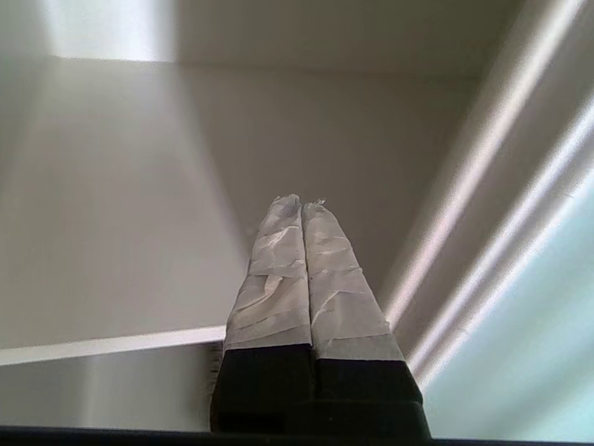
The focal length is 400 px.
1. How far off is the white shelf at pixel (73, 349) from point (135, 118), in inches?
Approx. 11.2 inches.
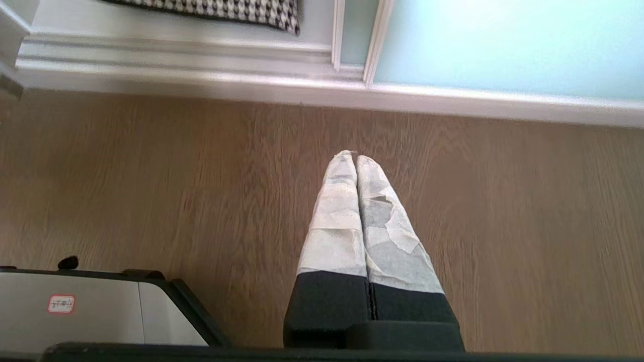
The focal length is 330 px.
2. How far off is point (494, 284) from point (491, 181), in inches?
Approx. 8.8 inches.
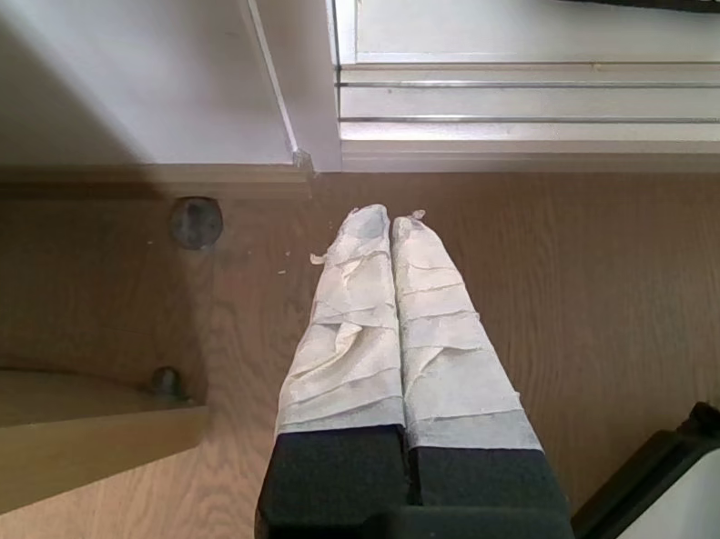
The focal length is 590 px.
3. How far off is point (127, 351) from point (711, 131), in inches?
Approx. 26.4 inches.
